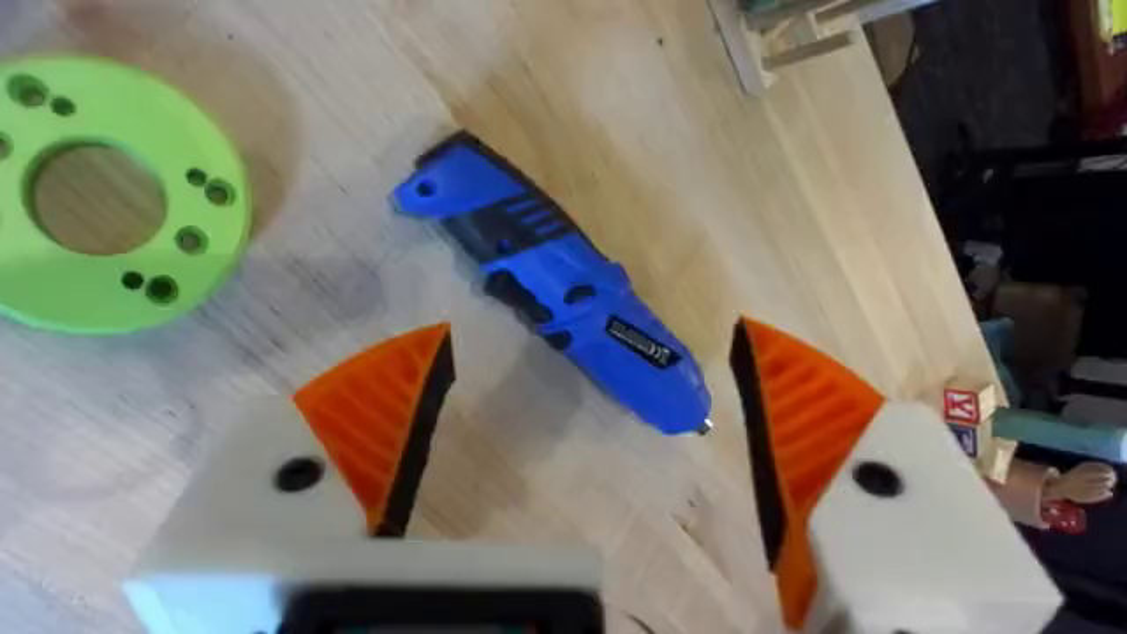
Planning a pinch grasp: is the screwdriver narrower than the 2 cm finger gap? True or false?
false
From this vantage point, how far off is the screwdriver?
28.5 cm
